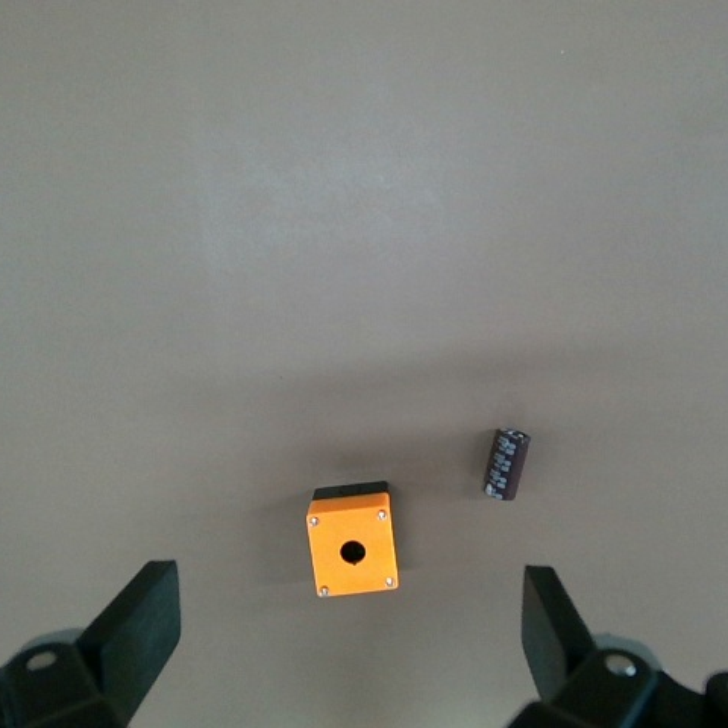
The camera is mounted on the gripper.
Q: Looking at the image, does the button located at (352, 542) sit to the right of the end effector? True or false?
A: False.
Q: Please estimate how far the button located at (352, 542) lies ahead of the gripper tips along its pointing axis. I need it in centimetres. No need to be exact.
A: Roughly 34 cm.
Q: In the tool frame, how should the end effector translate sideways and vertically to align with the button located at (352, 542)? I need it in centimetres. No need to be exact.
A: 2 cm to the left; 14 cm down.
